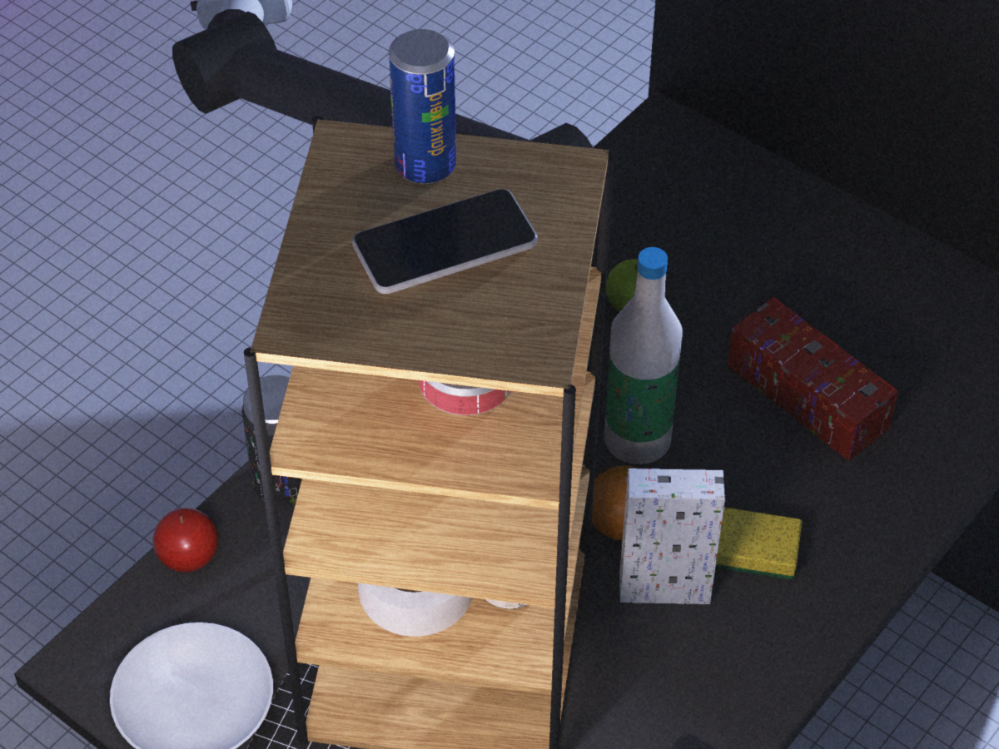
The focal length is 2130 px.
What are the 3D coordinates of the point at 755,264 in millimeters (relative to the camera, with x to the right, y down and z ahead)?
(311, -134, 2583)

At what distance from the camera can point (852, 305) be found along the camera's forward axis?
254.1 cm

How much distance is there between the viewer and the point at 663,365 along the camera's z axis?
89.08 inches

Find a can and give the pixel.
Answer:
(423, 106)

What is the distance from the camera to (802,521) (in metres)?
2.340

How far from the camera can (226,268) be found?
342.0 cm

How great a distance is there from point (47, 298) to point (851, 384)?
1.505 m

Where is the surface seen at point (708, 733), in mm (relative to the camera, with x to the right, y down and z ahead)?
(213, 367, 2171)

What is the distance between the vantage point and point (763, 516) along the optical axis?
2.310 m

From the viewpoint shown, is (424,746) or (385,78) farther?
(385,78)

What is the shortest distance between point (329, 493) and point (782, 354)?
65.4 cm

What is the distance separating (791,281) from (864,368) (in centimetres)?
21.3

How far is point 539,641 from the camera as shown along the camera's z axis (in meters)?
2.051

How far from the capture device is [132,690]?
218.4 centimetres

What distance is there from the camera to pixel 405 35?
172.9 cm

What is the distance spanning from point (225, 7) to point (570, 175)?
0.719m

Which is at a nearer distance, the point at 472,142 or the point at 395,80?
the point at 395,80

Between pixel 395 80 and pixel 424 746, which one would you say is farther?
pixel 424 746

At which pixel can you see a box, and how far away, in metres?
[812, 378], 2.379 metres
